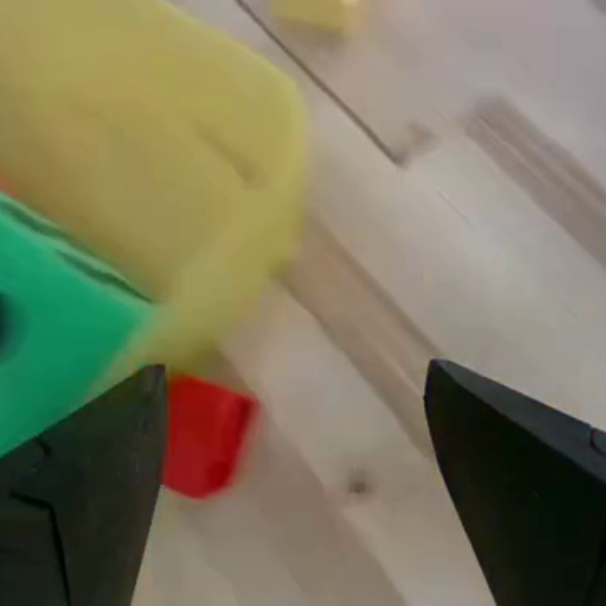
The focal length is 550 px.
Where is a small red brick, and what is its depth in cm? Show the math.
Position in the image: (206, 436)
Endpoints: (185, 494), (216, 384)
Size in pixels = sqrt((216 - 185)**2 + (494 - 384)**2) = 114 px
Physical size ~ 3.5 cm
Depth = focal length * physical size / size in pixels = 550 * 3.5 / 114 = 16.9 cm
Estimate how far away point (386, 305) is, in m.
0.18
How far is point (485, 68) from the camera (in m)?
0.19
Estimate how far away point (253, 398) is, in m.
0.19
